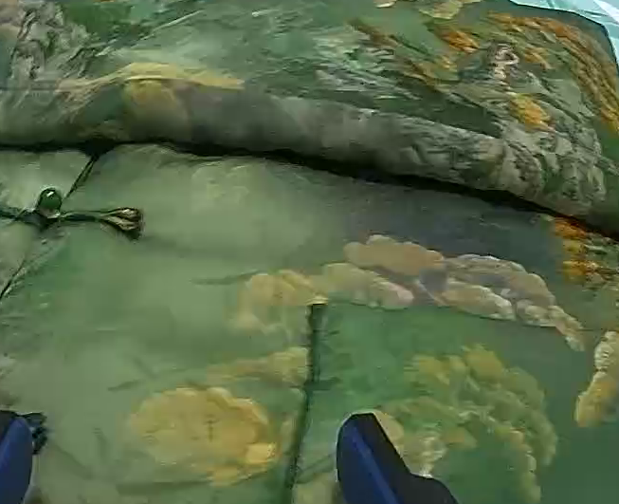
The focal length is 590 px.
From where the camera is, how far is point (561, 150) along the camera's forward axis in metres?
0.263

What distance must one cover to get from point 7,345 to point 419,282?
14.1 cm

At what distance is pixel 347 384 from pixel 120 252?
0.094 meters

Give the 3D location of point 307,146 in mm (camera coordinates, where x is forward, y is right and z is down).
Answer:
(248, 0, -45)

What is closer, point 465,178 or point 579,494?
point 579,494

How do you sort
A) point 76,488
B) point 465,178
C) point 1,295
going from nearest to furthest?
point 76,488 < point 1,295 < point 465,178

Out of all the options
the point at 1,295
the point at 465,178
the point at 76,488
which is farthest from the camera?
the point at 465,178

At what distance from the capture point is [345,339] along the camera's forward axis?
0.180 metres

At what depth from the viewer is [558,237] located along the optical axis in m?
0.244

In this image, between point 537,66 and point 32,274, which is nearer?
point 32,274

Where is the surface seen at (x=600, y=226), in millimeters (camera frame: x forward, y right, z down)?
(257, 143, -12)

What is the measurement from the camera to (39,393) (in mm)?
154

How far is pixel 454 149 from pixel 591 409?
0.126 m

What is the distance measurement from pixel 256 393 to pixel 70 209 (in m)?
0.109

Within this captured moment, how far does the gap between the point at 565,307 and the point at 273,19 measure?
0.213m

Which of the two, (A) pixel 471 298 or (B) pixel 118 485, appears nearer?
(B) pixel 118 485

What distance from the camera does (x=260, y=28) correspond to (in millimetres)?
296

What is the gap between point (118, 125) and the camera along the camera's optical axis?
0.797ft

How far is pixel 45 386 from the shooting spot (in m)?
0.155

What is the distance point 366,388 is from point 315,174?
0.354 feet

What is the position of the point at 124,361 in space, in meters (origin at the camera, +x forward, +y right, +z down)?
(0.165, -0.054, 0.033)

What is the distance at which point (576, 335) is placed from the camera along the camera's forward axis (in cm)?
19.5

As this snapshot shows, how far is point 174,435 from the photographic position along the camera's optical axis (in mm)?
149
